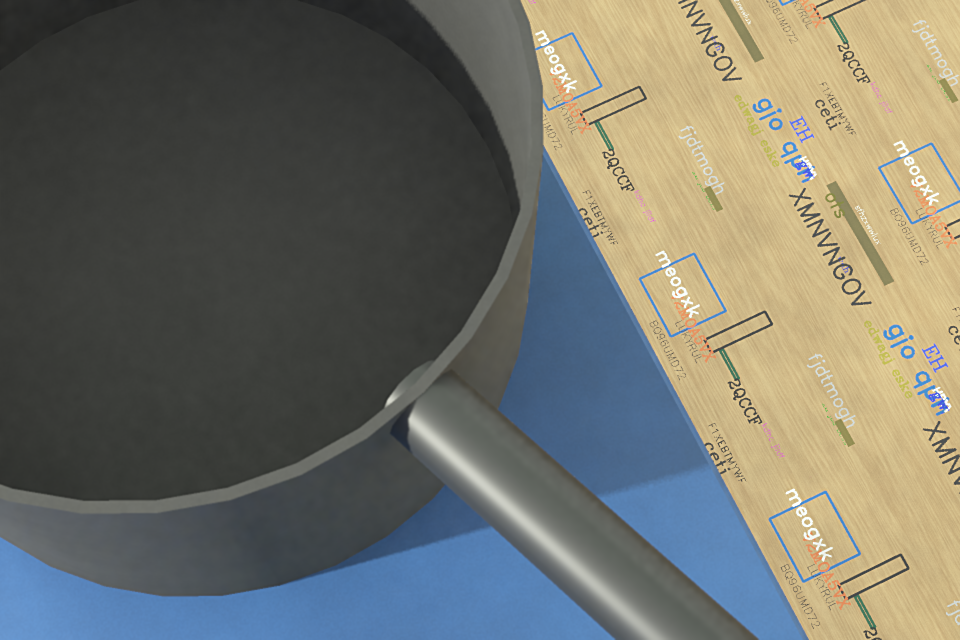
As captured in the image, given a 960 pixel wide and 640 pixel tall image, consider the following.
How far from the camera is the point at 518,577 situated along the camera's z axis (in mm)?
590

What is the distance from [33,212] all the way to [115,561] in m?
0.132

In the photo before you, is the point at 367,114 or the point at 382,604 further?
the point at 367,114

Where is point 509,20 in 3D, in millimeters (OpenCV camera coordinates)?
(8, -76, 528)

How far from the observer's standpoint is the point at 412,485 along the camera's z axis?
0.563m

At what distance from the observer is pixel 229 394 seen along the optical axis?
1.984 feet

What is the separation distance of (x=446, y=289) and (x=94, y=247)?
0.350 ft

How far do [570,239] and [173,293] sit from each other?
12.0cm

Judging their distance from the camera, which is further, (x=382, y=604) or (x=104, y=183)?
(x=104, y=183)

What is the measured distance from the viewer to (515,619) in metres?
0.586

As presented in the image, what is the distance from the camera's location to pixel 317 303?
61.3 cm

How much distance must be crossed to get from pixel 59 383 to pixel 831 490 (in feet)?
2.401

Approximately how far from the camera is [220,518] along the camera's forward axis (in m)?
0.497

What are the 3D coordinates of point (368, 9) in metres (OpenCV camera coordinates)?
(-0.034, -0.095, 0.630)

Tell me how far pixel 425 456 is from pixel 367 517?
7.6 cm

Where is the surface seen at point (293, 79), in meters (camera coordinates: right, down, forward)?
(-0.057, -0.074, 0.637)

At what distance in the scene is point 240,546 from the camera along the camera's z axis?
20.90 inches

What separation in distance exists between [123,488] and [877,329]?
772 millimetres

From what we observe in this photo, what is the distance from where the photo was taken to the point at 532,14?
4.450 feet

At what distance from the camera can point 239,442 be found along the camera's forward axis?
1.968 feet
